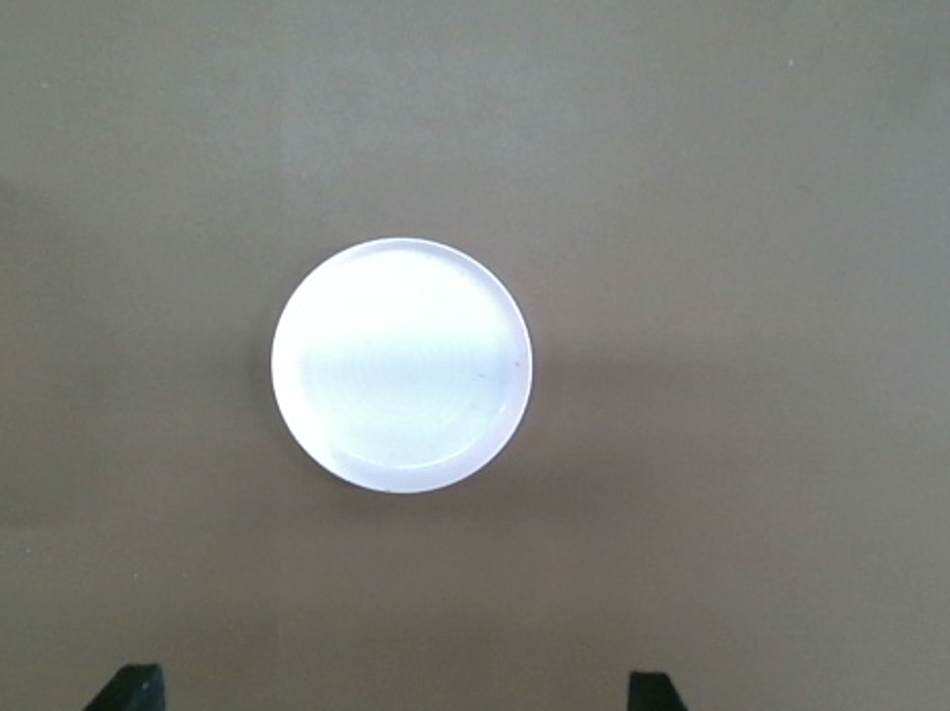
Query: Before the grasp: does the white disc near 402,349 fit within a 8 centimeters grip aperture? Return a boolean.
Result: false
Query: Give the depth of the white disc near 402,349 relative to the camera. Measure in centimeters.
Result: 57.4
